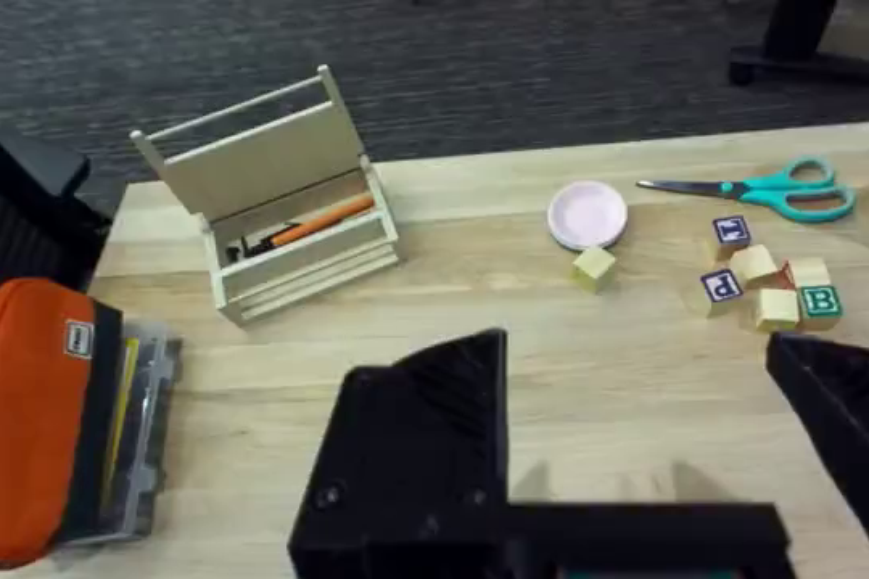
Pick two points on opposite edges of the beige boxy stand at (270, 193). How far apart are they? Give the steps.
Physical span: about 18.5 cm
Endpoints: (199, 222), (365, 156)
Span in pixels = sqrt((365 - 199)^2 + (222 - 156)^2) = 179 px
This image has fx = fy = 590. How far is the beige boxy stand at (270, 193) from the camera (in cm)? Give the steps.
Depth = focal length * physical span / span in pixels = 590 * 18.5 / 179 = 61.0 cm
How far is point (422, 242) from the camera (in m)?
0.63
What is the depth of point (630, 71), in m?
1.99
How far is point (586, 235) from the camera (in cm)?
60.0
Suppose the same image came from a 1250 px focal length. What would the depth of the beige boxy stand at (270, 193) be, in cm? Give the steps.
Depth = focal length * physical span / span in pixels = 1250 * 18.5 / 179 = 129.2 cm
